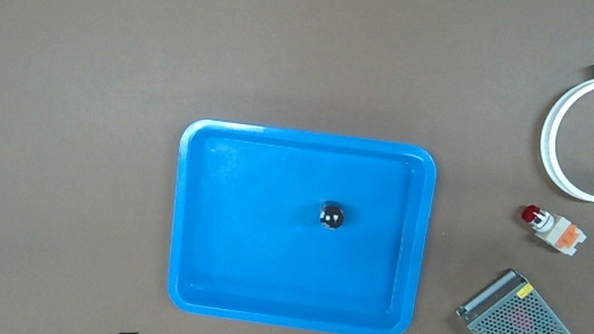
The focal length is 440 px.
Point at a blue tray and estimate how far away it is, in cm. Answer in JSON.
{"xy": [273, 138], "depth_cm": 57.3}
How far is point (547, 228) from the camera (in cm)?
57.6
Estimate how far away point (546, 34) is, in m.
0.569
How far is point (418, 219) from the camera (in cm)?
57.7
